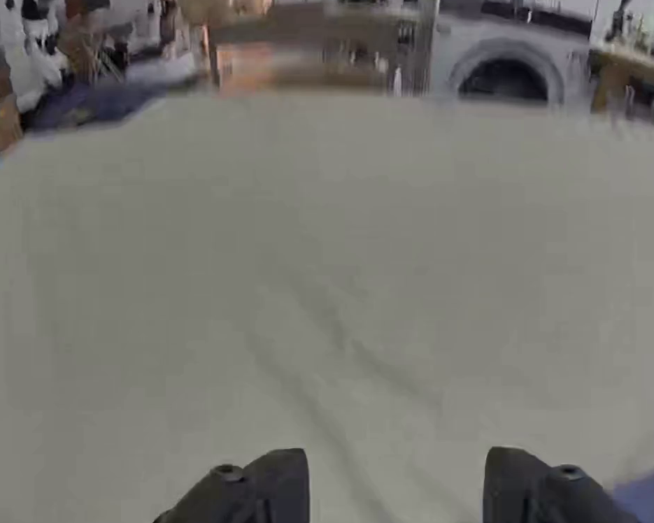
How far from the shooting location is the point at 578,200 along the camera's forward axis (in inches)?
18.66

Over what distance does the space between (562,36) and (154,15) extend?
3.24 meters

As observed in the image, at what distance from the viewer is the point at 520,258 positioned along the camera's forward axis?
371 millimetres

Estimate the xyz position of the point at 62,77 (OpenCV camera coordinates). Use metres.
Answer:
(-2.266, -1.526, 2.691)

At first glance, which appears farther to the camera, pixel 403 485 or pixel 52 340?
pixel 52 340

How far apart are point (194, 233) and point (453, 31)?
1.17 m

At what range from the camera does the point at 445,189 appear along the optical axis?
0.49m

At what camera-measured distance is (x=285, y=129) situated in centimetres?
67.7

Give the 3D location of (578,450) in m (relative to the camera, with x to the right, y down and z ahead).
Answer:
(0.162, 0.126, 0.206)

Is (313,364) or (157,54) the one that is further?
(157,54)

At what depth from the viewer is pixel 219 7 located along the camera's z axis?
1242mm

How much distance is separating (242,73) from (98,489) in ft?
6.32

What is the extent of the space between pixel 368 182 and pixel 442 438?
0.35 metres

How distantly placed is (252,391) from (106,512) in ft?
0.42

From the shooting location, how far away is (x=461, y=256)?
0.37 m

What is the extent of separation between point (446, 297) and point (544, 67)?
129.1 centimetres

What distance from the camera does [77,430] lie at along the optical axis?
0.23m

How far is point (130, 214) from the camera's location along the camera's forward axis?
1.460 feet

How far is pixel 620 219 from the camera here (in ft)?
1.43

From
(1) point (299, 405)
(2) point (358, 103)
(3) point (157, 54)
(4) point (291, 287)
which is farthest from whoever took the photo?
(3) point (157, 54)

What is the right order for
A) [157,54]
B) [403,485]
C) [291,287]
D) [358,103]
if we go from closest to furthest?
[403,485] < [291,287] < [358,103] < [157,54]

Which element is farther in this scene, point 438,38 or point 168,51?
point 168,51

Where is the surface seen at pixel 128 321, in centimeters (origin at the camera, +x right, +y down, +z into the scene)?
(-16.9, 4.9, 31.2)
